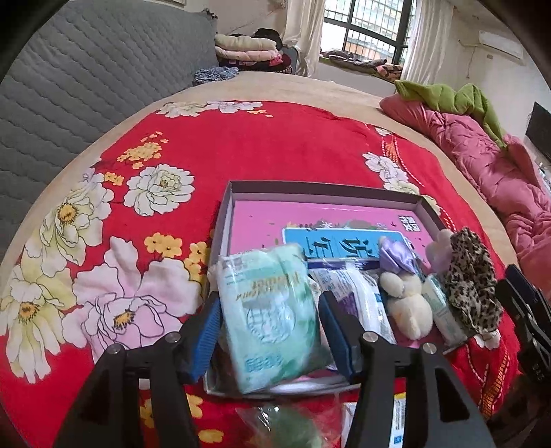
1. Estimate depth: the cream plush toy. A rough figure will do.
14 cm
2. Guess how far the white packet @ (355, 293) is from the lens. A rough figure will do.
15 cm
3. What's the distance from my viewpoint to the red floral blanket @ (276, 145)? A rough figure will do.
36 cm
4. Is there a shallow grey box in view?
yes
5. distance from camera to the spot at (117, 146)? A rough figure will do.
31 cm
